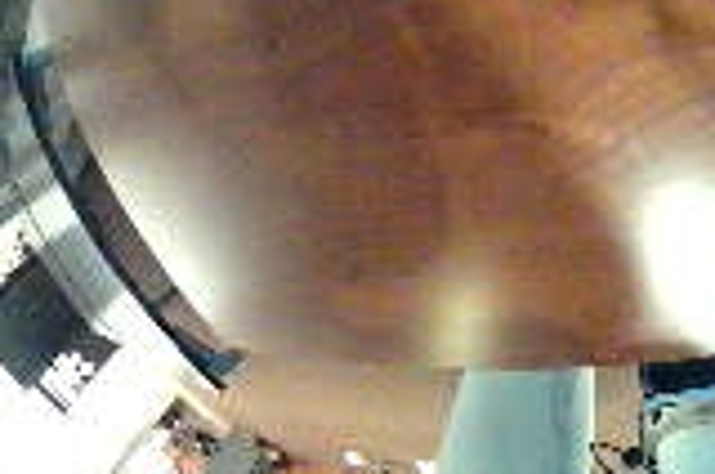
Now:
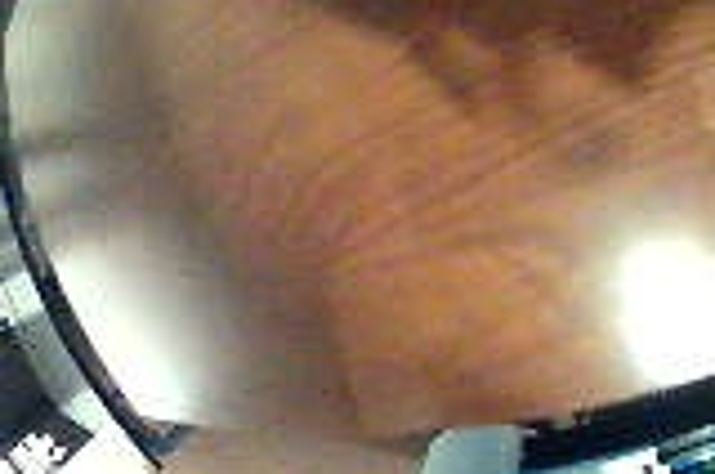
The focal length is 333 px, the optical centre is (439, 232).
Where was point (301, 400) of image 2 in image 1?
[518, 337]
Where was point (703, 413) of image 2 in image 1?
out of view
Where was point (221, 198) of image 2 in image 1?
[513, 107]
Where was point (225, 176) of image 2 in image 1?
[534, 79]
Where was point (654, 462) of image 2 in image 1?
out of view
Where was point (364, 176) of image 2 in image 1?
out of view
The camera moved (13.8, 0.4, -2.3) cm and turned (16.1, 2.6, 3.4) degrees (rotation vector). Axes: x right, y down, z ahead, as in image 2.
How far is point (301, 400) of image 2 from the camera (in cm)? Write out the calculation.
Match in image 1: (518, 337)
Lens distortion: too large to triangulate
Depth ~ 20.0 cm
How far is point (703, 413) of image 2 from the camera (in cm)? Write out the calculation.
Match in image 1: out of view, so can't triangulate
Depth ~ 21.4 cm
